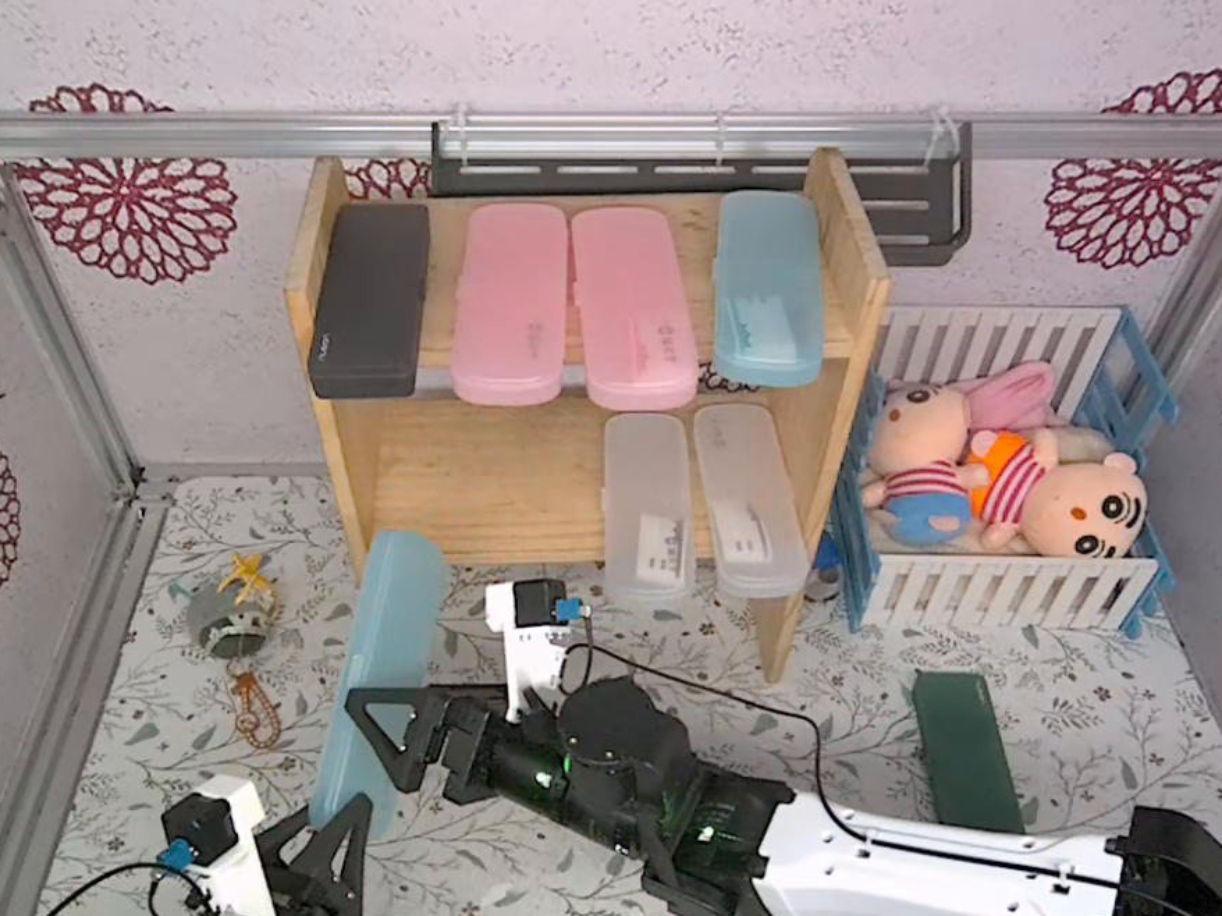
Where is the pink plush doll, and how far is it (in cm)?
(926, 436), 106.4 cm
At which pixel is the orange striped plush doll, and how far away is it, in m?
(1061, 490), 1.027 m
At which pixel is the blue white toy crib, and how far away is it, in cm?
(1107, 377), 116.6 cm
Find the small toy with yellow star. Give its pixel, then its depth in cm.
(238, 618), 102.7 cm
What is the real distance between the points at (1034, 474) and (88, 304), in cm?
100.2
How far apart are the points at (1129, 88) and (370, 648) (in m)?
0.85
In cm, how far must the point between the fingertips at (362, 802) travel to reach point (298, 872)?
7.9
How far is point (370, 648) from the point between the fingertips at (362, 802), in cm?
10.5
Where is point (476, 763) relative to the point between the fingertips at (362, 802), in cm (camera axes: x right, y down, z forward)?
8.3, -3.8, -6.0
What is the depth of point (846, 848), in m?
0.55
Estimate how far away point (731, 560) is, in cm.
86.4
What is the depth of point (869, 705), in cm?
103.6
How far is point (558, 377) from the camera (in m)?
0.68
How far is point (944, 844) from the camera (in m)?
0.52
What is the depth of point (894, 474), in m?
1.08
